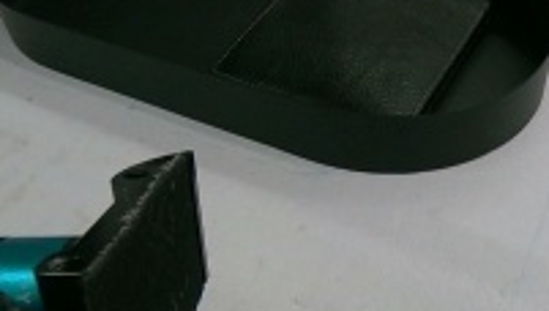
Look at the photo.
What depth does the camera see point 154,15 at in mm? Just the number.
342
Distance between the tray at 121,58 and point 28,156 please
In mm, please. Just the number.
57
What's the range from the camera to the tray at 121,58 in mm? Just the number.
273
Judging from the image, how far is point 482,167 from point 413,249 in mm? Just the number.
53
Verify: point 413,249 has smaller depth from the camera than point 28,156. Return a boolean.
True
